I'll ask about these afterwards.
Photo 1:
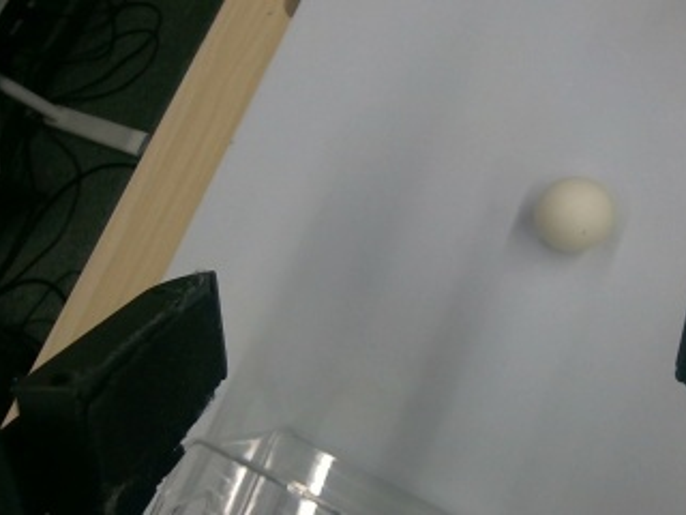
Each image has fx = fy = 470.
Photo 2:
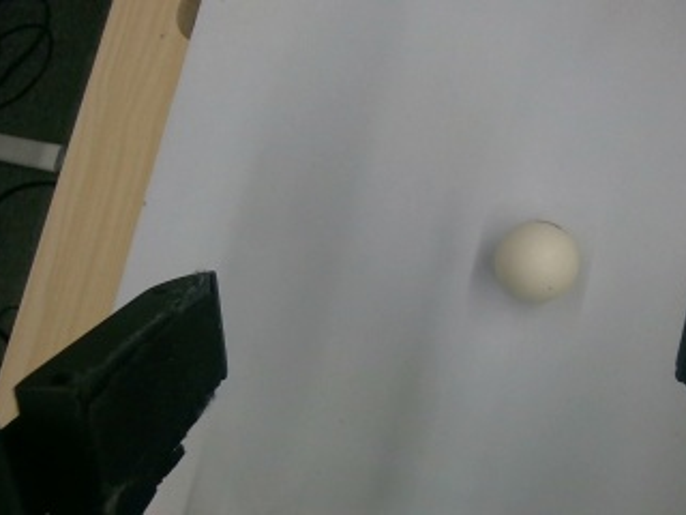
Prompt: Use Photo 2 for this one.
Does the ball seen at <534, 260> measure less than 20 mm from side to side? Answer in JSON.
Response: {"answer": false}

